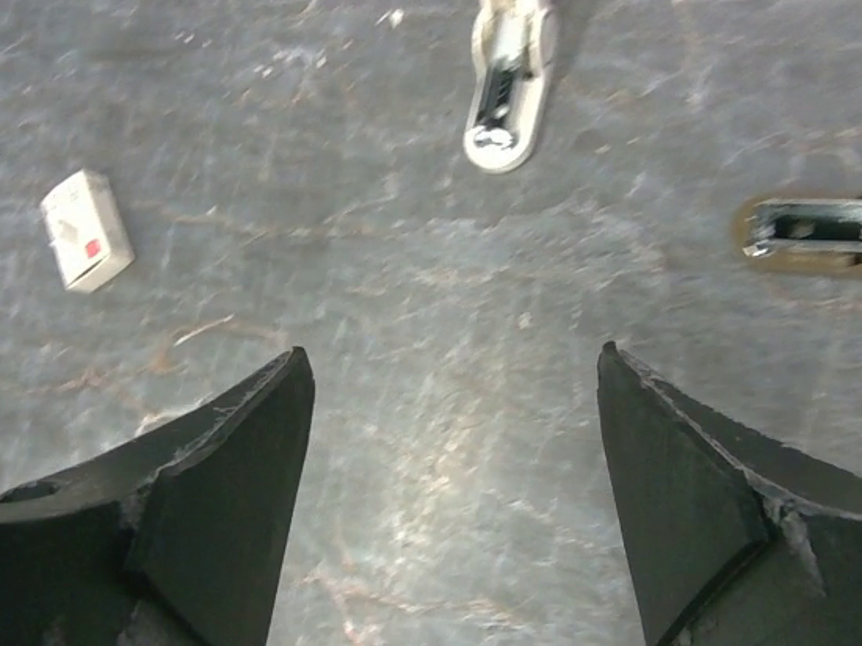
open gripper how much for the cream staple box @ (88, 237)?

1.4 in.

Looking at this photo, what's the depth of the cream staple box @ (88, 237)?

13.2 in.

